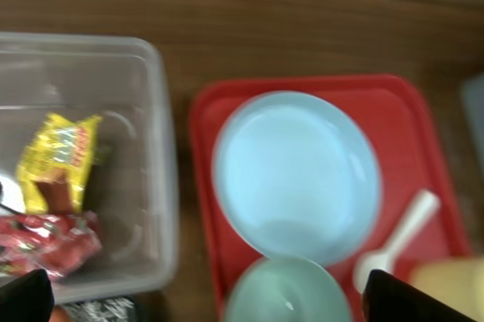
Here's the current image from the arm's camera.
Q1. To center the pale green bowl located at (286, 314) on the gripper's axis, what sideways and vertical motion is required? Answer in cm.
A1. right by 7.5, down by 19.2

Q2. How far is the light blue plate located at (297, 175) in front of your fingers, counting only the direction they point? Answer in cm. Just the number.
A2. 24.5

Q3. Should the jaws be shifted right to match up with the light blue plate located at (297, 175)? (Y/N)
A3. Y

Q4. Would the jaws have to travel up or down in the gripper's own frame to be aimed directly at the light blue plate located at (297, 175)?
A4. down

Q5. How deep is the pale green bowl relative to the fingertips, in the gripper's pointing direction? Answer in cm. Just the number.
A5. 15.1

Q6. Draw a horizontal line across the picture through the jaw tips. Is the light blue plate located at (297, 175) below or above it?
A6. above

